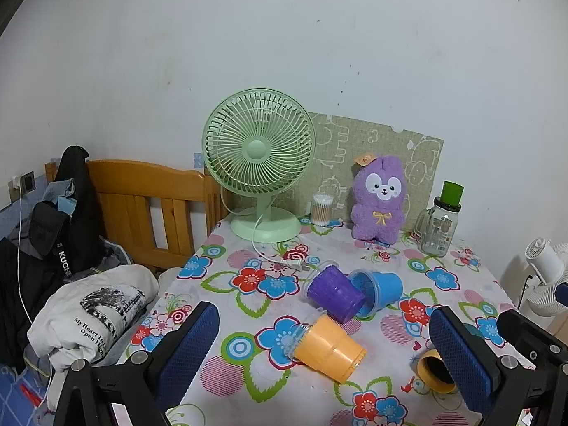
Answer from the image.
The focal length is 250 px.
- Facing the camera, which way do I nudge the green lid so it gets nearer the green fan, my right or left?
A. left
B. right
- B
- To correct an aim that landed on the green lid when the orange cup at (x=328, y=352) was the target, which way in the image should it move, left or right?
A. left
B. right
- A
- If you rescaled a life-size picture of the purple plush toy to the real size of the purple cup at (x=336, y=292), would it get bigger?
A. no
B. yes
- A
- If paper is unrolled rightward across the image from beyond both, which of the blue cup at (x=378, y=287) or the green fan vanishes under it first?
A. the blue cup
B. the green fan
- B
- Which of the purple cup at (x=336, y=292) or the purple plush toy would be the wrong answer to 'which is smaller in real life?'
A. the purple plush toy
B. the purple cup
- A
